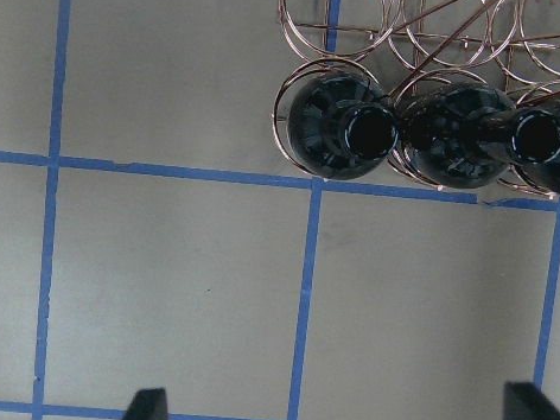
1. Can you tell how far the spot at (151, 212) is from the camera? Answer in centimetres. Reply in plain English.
The picture puts the spot at (151, 212) at a depth of 51.5 centimetres.
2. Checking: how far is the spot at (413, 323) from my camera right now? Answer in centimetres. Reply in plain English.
The z-distance from the camera to the spot at (413, 323) is 52.9 centimetres.
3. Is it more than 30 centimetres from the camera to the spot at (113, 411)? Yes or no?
yes
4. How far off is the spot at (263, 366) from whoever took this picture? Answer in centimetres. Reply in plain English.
The distance between the lens and the spot at (263, 366) is 53.4 centimetres.
